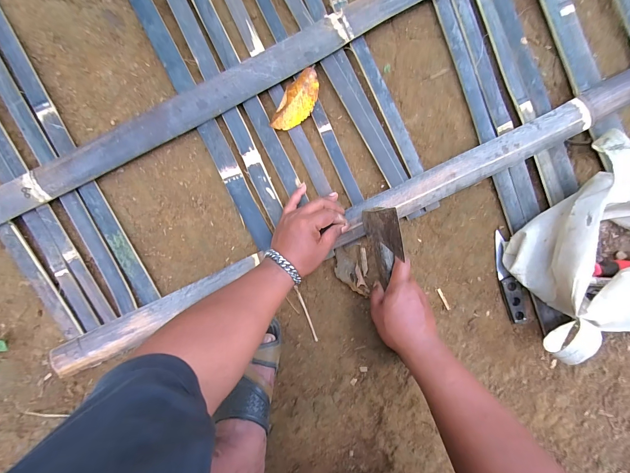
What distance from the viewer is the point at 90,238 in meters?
0.47

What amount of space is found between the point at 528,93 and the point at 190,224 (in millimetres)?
589

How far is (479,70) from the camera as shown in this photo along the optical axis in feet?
1.46

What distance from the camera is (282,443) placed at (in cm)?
48.7

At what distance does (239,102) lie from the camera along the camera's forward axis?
0.44m

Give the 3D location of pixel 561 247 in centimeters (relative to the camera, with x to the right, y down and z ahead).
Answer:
(35.2, 1.6, 40.1)

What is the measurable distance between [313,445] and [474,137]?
0.59 metres

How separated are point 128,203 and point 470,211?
22.64 inches

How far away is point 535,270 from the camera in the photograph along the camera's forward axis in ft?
1.43

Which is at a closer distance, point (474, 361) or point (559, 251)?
point (559, 251)

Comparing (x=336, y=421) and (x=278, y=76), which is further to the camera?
(x=336, y=421)

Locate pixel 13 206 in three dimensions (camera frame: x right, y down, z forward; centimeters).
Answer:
(-48.3, -4.8, 44.8)

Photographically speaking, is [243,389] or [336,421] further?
[336,421]

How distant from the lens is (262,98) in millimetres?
460

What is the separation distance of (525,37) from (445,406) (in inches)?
21.91

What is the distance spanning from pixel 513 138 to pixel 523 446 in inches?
15.85

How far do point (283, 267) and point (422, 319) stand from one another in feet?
0.66

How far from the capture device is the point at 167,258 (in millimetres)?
482

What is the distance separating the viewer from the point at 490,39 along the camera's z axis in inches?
17.48

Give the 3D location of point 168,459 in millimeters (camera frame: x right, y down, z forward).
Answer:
(-89, 135, 170)

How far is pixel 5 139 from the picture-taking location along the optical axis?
454 mm
